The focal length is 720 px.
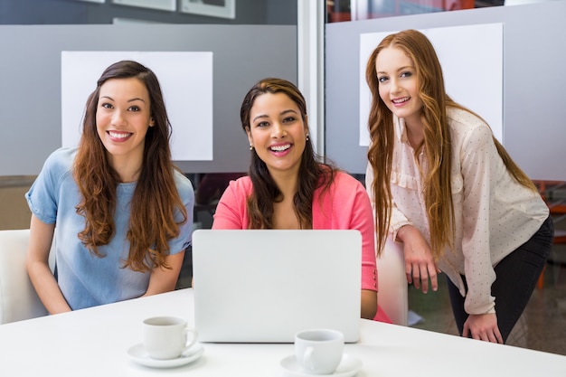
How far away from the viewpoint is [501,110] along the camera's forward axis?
2645 millimetres

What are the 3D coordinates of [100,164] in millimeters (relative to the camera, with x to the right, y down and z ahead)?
(-554, -74, 2189)

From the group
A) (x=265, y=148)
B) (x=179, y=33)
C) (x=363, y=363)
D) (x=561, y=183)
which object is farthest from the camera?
(x=179, y=33)

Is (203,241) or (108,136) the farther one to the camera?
(108,136)

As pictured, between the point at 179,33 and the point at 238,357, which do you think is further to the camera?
the point at 179,33

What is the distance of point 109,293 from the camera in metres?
2.14

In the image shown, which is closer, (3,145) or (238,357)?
(238,357)

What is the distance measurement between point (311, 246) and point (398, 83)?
1.00 meters

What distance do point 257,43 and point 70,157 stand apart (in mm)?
1125

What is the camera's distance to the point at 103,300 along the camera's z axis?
2145mm

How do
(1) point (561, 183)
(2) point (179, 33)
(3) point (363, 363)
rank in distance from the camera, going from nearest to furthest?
1. (3) point (363, 363)
2. (1) point (561, 183)
3. (2) point (179, 33)

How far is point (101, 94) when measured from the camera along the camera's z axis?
2232mm

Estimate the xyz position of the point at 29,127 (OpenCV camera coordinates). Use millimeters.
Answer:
(-1050, -255, 2980)

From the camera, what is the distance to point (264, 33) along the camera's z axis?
3.07 m

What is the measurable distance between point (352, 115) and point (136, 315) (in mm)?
1644

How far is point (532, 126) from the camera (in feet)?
8.44

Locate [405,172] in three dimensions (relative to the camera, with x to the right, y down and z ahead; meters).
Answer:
(0.39, -0.05, 2.30)

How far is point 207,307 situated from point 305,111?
899mm

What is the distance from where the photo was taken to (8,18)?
9.95ft

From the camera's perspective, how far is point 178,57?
302 centimetres

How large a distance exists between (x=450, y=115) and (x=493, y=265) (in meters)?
0.53

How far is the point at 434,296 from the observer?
3051 mm

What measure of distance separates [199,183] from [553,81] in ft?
4.93
